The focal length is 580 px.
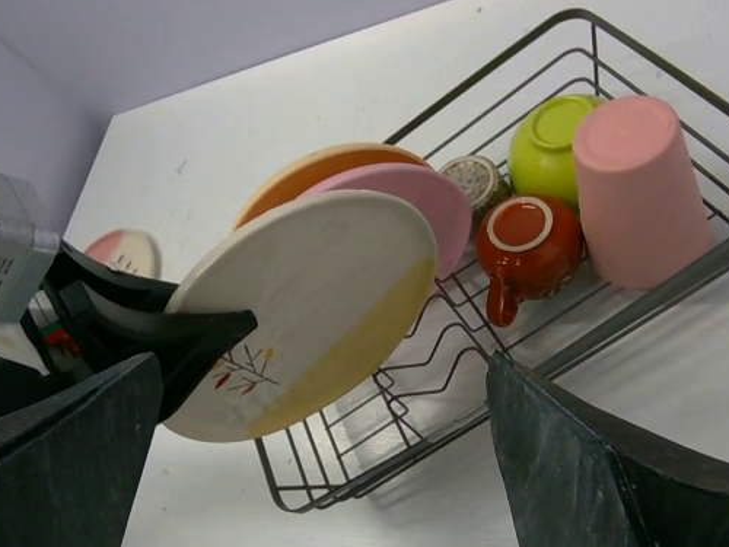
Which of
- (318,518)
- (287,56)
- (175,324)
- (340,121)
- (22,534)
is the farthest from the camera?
(287,56)

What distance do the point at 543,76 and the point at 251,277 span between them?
445 mm

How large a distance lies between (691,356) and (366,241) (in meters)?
0.265

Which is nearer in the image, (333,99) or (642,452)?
(642,452)

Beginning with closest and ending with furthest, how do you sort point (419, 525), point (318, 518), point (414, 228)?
1. point (414, 228)
2. point (419, 525)
3. point (318, 518)

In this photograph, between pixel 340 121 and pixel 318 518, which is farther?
pixel 340 121

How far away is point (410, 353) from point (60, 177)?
78.6cm

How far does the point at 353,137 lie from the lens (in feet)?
2.339

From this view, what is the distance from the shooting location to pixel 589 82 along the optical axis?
1.809 feet

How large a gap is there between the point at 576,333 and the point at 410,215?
20.3 cm

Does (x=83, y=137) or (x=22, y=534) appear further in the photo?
(x=83, y=137)

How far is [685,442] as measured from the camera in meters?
0.403

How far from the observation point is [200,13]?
0.822 m

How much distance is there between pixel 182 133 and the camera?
2.977 feet

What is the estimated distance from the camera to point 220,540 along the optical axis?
53.8cm

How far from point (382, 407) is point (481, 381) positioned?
0.094m

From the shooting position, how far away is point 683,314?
0.443m

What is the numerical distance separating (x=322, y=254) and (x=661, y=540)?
27.7 cm

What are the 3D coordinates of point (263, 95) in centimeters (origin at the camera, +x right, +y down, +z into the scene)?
(-15.0, -26.1, 84.9)

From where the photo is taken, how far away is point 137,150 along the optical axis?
954 mm

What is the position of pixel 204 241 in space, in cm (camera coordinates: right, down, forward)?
(-21.3, -4.2, 75.8)

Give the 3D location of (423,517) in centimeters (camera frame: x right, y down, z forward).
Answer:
(4.8, 19.9, 46.2)

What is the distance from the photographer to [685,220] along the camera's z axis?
1.273ft
